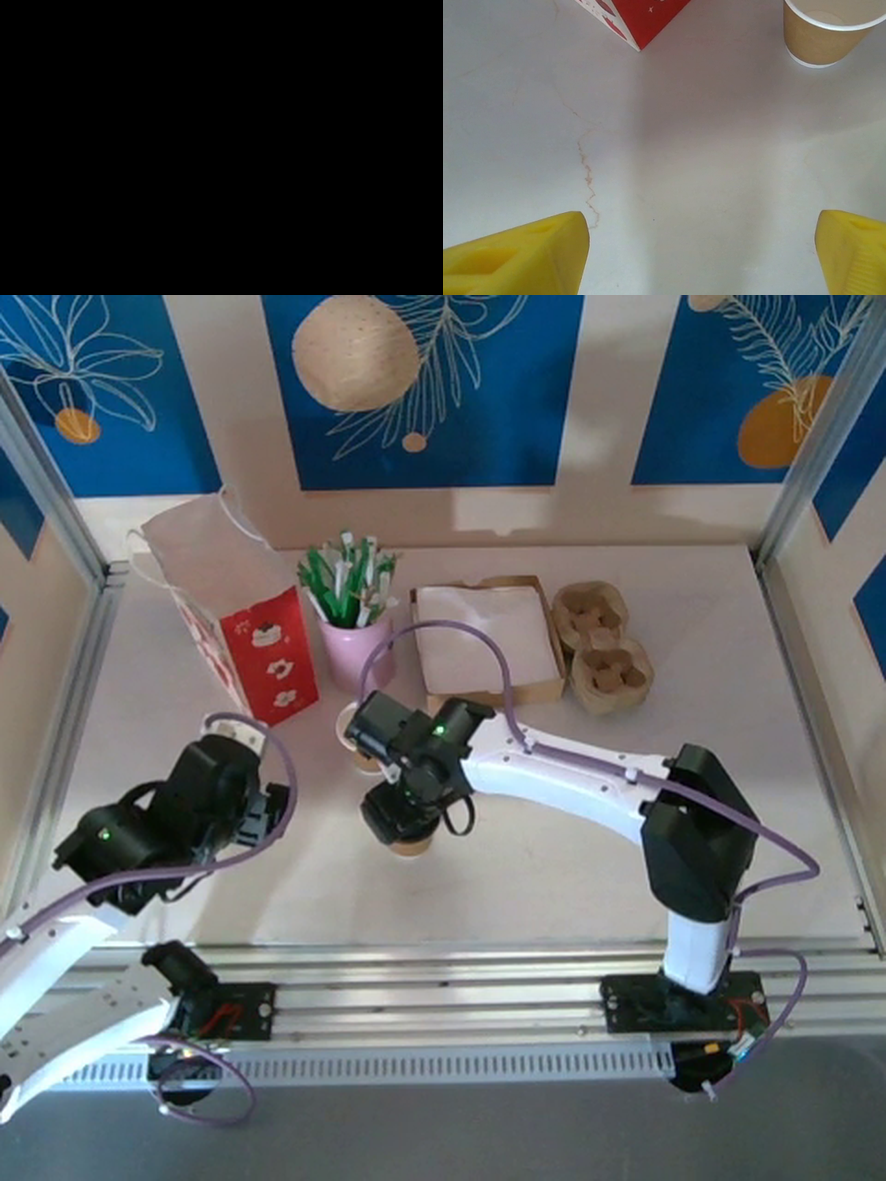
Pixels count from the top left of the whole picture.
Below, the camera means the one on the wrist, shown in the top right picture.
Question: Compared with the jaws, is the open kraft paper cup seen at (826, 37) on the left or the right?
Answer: right

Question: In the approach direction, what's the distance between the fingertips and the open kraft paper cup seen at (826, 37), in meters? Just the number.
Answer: 0.161

